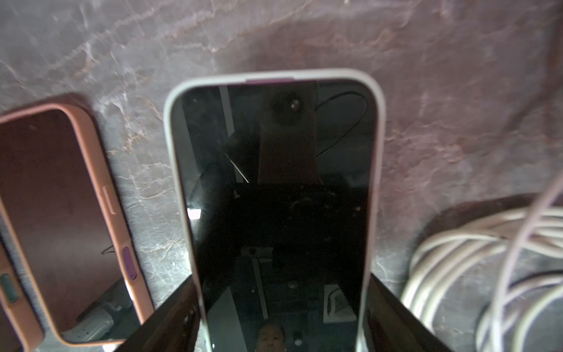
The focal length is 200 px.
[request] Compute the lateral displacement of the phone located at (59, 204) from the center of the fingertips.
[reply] Left by 14.3 cm.
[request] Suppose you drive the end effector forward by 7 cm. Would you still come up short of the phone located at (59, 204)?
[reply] No.
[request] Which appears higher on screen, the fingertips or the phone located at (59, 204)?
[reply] The phone located at (59, 204).
